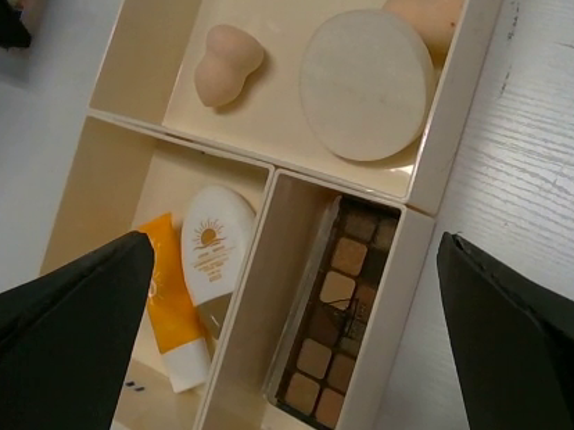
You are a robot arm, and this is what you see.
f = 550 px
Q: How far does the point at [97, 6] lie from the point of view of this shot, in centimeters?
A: 46.4 centimetres
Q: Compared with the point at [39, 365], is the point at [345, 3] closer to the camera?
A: no
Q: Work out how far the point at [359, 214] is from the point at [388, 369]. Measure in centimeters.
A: 9.0 centimetres
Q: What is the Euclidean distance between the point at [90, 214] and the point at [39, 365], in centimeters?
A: 29.9 centimetres
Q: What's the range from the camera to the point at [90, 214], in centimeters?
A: 37.7 centimetres
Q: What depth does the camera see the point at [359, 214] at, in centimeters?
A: 31.6 centimetres
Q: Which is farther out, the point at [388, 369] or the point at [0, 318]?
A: the point at [388, 369]
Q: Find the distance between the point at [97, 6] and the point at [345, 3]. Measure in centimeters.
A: 23.4 centimetres
